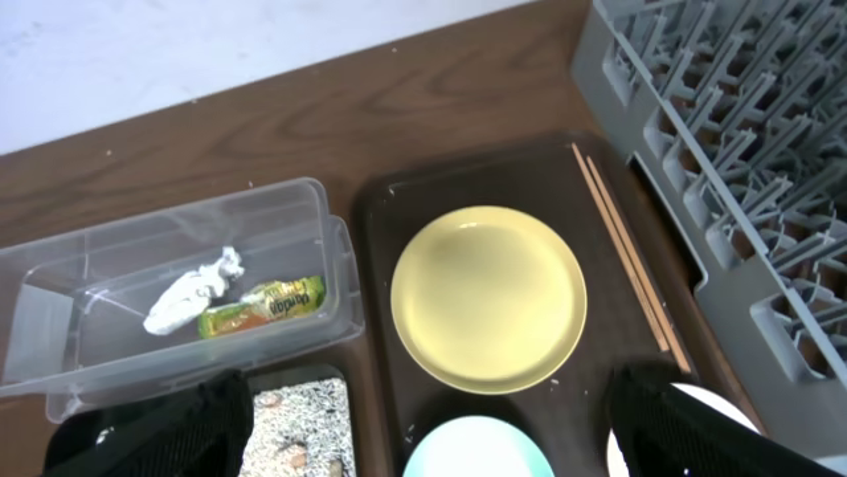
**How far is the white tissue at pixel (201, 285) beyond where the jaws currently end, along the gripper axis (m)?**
Around 0.288 metres

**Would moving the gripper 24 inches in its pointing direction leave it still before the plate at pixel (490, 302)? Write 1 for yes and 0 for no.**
0

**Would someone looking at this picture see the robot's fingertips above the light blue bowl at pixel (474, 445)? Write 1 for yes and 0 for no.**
1

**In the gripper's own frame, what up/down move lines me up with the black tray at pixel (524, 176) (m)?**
Down: 0.076 metres

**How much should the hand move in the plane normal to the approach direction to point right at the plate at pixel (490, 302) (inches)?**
Right: 2.4 inches, down: 6.6 inches

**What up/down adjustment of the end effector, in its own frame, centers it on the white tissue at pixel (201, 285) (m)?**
Down: 0.155 metres

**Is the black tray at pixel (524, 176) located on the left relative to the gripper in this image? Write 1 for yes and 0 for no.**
0

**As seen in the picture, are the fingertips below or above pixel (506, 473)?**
Above

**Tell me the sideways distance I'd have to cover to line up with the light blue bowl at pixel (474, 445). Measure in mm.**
Right: 40 millimetres

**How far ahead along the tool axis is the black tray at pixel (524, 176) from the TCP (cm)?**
Around 38.9 centimetres

